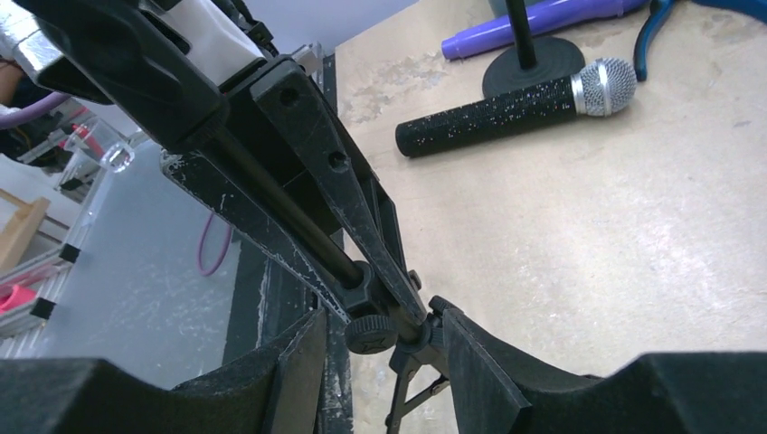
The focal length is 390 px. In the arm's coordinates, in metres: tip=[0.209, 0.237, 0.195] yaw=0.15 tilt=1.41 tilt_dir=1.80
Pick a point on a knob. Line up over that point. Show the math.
Knob: pixel (370, 333)
Spot straight below the gripper: (403, 334)
Gap right in the picture ≈ -0.012 m
Gap up in the picture ≈ 0.001 m
Picture right, in the arm's axes = (cos(yaw), sin(yaw)) = (cos(0.15), sin(0.15)) = (0.989, 0.149)
Picture up, in the arm's axes = (-sin(yaw), cos(yaw)) = (-0.149, 0.989)
Move = gap right × picture right + gap up × picture up = -0.012 × (0.989, 0.149) + 0.001 × (-0.149, 0.989) = (-0.012, -0.001) m
Goal = tip + move = (0.209, 0.237) + (-0.012, -0.001) = (0.197, 0.236) m
Length of the move = √((-0.012)² + (-0.001)²) = 0.012 m
Lined up before the move (within 0.02 m)? 0.012 < 0.02, so yes
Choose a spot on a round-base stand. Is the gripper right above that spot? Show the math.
Round-base stand: pixel (528, 68)
Spot straight below the gripper: (403, 334)
Gap right in the picture ≈ 0.098 m
Gap up in the picture ≈ 0.329 m
Picture right, in the arm's axes = (cos(yaw), sin(yaw)) = (cos(0.15), sin(0.15)) = (0.989, 0.149)
Picture up, in the arm's axes = (-sin(yaw), cos(yaw)) = (-0.149, 0.989)
Move = gap right × picture right + gap up × picture up = 0.098 × (0.989, 0.149) + 0.329 × (-0.149, 0.989) = (0.048, 0.340) m
Goal = tip + move = (0.209, 0.237) + (0.048, 0.340) = (0.257, 0.577) m
Length of the move = √(0.048² + 0.340²) = 0.343 m
Lined up (within 0.02 m)? 0.343 ≥ 0.02, so no
